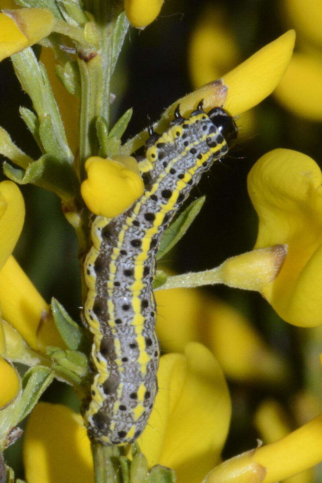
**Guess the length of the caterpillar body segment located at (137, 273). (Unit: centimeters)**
That's around 3.0 centimeters.

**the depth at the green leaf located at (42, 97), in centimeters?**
Somewhere near 7.6 centimeters.

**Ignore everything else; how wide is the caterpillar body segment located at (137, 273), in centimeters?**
Close to 0.6 centimeters.

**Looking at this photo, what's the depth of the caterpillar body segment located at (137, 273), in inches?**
3.2 inches, roughly.

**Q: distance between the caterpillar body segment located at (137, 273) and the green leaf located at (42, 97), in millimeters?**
I'd say 17 millimeters.

